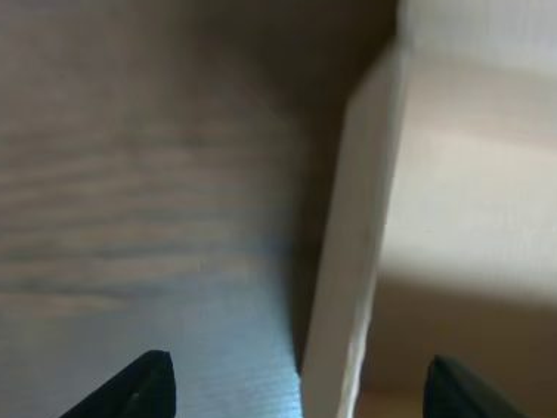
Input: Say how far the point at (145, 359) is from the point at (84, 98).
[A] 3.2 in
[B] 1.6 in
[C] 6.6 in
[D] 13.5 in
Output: C
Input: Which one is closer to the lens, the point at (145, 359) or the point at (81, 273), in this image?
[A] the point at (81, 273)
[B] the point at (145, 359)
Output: B
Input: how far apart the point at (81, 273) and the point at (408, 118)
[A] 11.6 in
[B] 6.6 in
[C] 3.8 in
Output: B
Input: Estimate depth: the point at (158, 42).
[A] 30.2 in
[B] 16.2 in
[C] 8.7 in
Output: C
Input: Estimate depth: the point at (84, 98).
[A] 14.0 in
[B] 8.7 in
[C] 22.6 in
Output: B
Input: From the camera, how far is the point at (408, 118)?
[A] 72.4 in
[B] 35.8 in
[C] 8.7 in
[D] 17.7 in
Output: C
